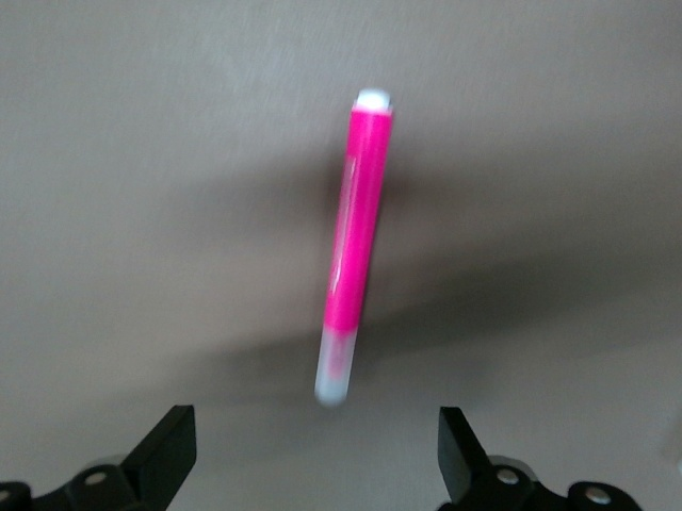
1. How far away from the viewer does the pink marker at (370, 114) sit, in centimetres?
Estimated at 14.3 cm.
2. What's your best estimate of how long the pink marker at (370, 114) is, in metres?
close to 0.134 m
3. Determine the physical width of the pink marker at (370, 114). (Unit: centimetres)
Around 1.4 cm, I'd say.
